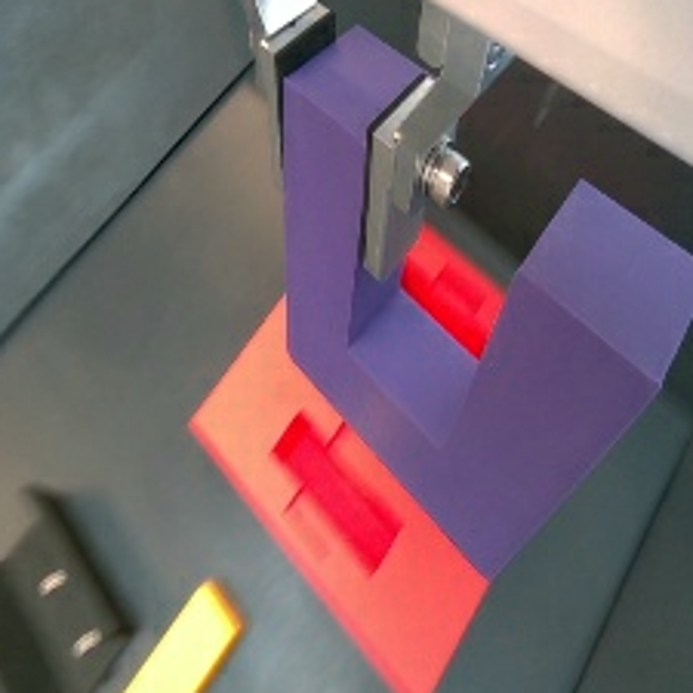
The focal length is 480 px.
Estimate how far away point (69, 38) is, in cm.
49.3
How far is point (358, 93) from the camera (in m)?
0.124
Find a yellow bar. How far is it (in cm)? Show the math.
Pixel: (204, 632)
Edge pixels: (163, 635), (214, 670)
Span in the image = √((214 − 163)² + (670 − 635)²) = 62 px
True span ≈ 4.3 cm
Distance = focal length × true span / span in the image = 480 × 4.3 / 62 = 33.3 cm
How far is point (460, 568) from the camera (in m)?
0.340
